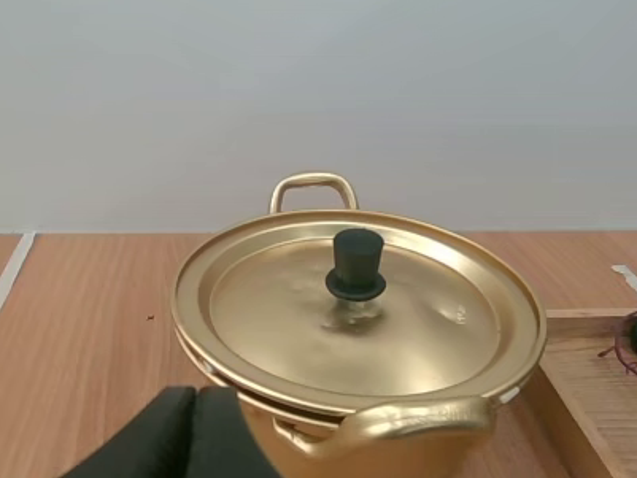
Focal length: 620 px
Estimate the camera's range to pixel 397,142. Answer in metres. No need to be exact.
approximately 0.47m
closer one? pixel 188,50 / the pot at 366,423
the pot at 366,423
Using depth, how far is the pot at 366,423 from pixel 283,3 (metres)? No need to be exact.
approximately 0.31m
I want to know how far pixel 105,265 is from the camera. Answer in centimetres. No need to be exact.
approximately 44cm
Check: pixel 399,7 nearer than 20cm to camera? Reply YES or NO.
NO
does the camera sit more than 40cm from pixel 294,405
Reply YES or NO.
NO
